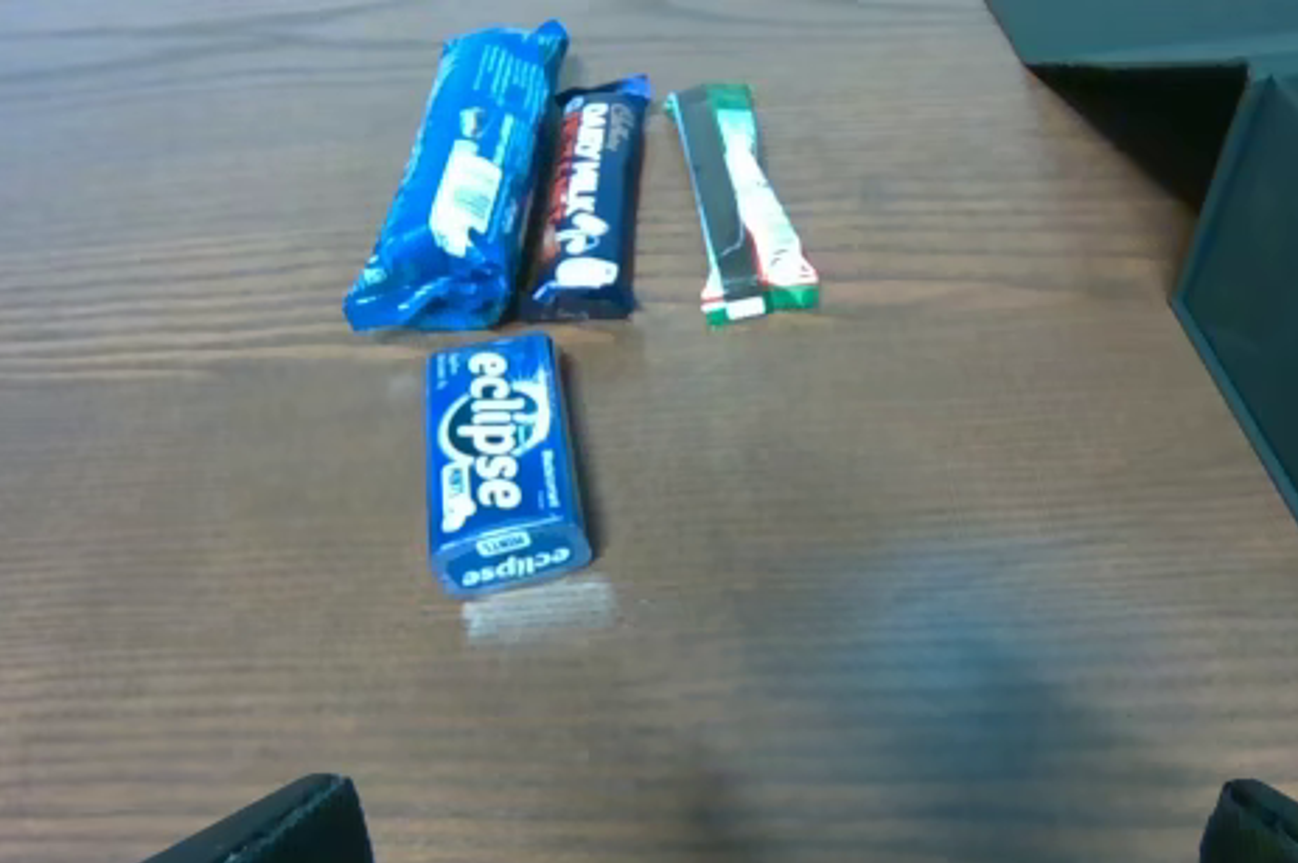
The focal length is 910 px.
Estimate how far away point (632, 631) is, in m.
0.24
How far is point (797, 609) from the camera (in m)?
0.24
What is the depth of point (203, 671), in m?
0.24
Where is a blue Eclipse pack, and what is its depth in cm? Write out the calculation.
Pixel: (508, 530)
Edges: (430, 476), (569, 453)
Apparent size = √((569 − 430)² + (476 − 453)²) = 141 px
Actual size ≈ 3.7 cm
Distance = focal length × actual size ÷ apparent size = 910 × 3.7 ÷ 141 = 23.9 cm
